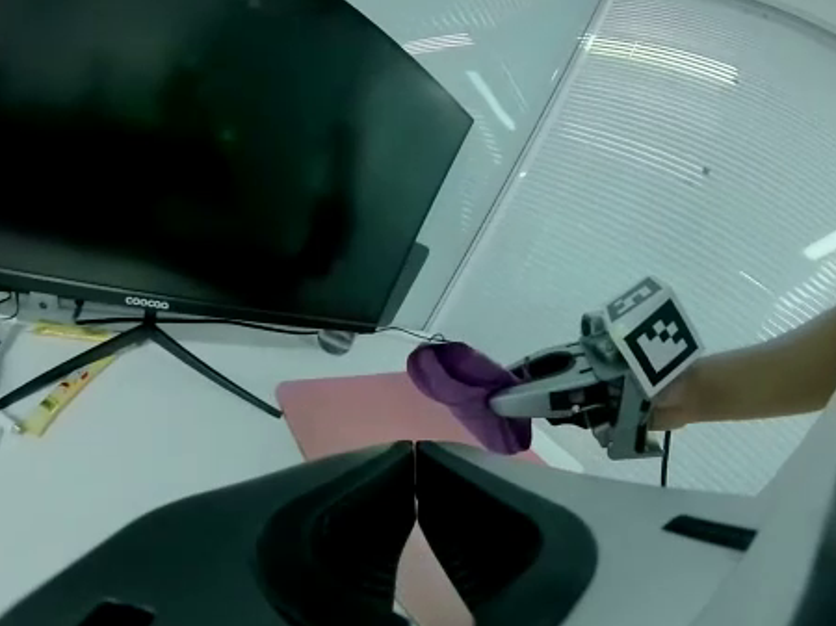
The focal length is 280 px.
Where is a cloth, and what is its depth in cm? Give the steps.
Position in the image: (457, 378)
Opposite edges: (422, 343), (530, 440)
Apparent size = √((530 − 422)² + (440 − 343)²) = 145 px
Actual size ≈ 14.7 cm
Distance from the camera = focal length × actual size ÷ apparent size = 280 × 14.7 ÷ 145 = 28.4 cm
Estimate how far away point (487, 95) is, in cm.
59.5
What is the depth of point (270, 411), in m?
0.326
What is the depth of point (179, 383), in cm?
28.2
